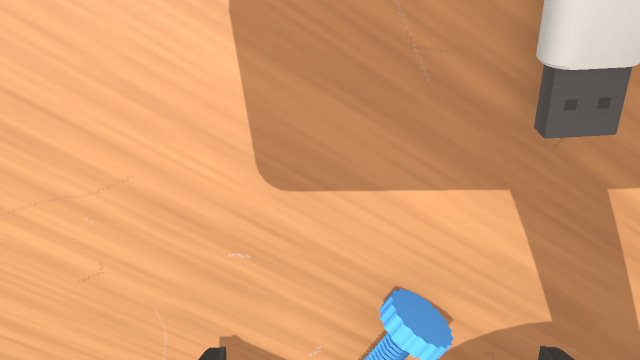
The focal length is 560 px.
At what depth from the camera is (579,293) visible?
0.376 feet

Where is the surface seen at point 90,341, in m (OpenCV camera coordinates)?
(-0.047, 0.033, 0.114)

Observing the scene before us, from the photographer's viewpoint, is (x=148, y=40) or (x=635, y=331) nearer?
(x=148, y=40)

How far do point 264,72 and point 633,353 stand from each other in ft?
0.336

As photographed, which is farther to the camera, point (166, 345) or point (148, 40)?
point (166, 345)

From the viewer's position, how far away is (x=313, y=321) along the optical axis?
0.115 metres

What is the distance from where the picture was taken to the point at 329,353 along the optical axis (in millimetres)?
119

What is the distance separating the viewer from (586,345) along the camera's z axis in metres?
0.122

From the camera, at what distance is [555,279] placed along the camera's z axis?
113 mm

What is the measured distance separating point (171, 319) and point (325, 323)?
0.031m

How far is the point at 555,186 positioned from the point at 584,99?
2.1 centimetres

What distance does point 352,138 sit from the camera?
9.5 centimetres

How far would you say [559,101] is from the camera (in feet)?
0.285

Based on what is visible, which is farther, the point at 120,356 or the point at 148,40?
the point at 120,356

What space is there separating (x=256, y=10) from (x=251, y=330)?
0.211 feet

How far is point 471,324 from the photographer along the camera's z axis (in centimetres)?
11.7

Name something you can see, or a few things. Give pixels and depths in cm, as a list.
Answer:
- USB stick (585, 65): 8.2 cm

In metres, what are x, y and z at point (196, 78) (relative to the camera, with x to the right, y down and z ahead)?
(-0.020, -0.016, 0.089)
